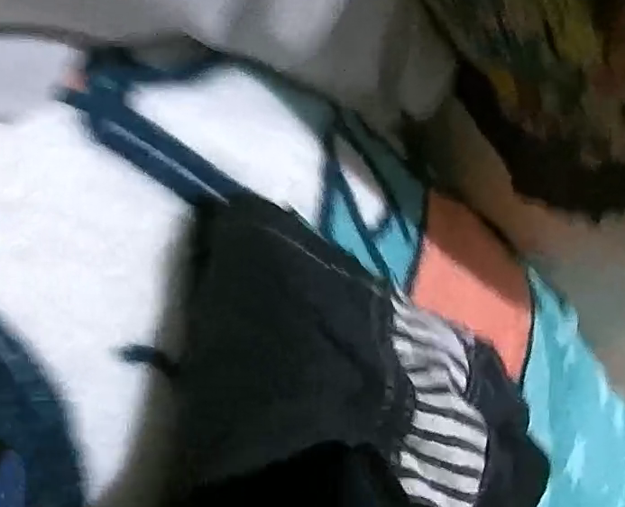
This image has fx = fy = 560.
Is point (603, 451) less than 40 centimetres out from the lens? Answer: nope
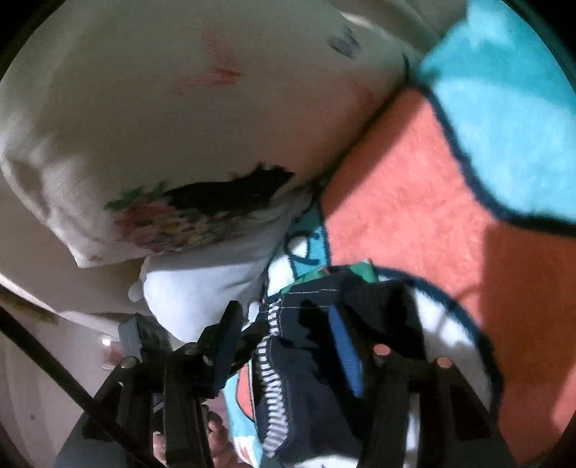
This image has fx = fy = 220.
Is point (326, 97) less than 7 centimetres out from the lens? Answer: nope
